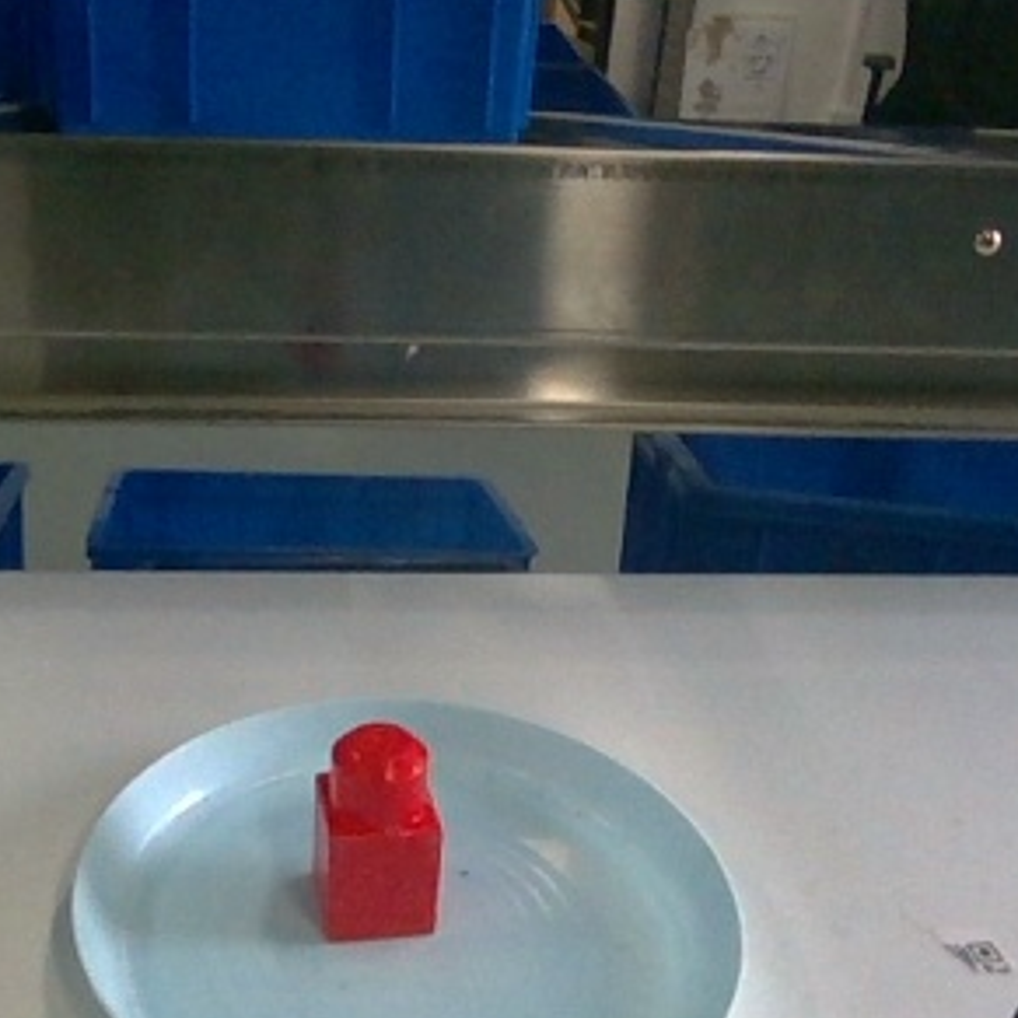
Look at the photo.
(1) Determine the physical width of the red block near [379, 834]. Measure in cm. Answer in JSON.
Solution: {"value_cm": 3.2}
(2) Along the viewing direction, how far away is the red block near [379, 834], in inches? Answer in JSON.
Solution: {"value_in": 14.7}
